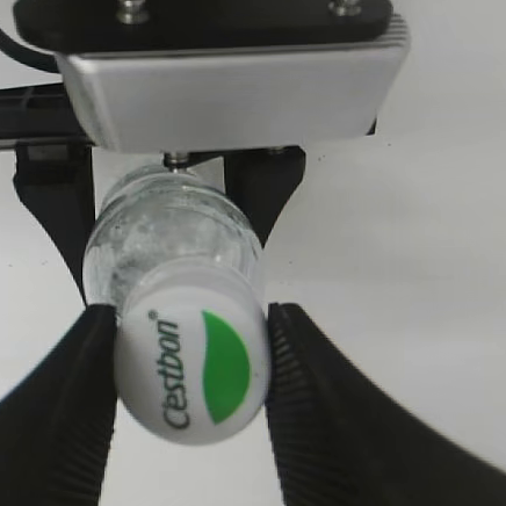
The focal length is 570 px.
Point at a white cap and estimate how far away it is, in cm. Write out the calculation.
Location: (192, 364)
Endpoints: (192, 261), (192, 443)
Size in pixels = 443 − 261 = 182 px
Physical size ≈ 3.4 cm
Depth = focal length × physical size / size in pixels = 570 × 3.4 / 182 = 10.6 cm
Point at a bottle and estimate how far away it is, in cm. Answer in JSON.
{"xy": [174, 297], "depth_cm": 10.2}
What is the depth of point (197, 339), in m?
0.10
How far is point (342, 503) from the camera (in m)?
0.07
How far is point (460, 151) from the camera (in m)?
0.29
